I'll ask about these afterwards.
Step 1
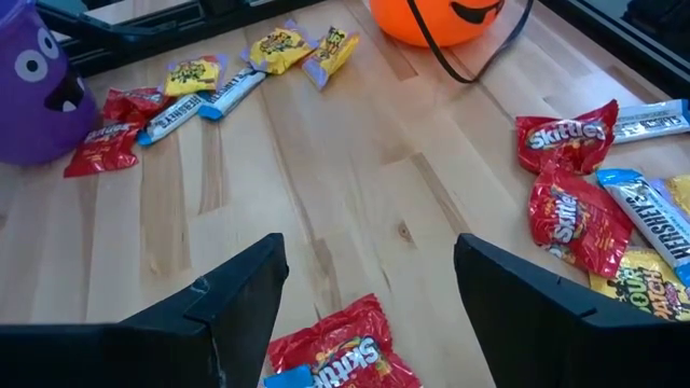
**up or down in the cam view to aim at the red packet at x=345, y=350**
Move down in the image.

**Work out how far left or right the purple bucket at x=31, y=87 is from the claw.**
Should be 29.4 cm left.

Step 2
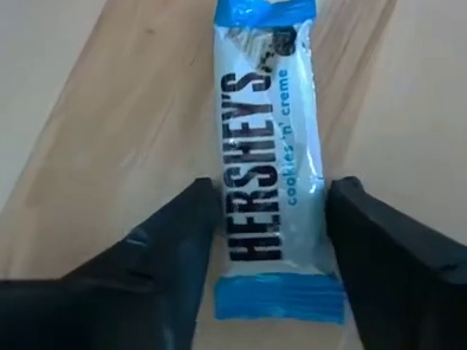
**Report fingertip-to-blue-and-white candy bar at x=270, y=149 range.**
approx 2.3 cm

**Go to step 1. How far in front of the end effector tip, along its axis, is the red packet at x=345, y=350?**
Something like 7.6 cm.

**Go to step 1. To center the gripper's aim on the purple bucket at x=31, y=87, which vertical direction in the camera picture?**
Direction: up.

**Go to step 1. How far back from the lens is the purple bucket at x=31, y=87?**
Roughly 31.5 cm from the viewpoint.

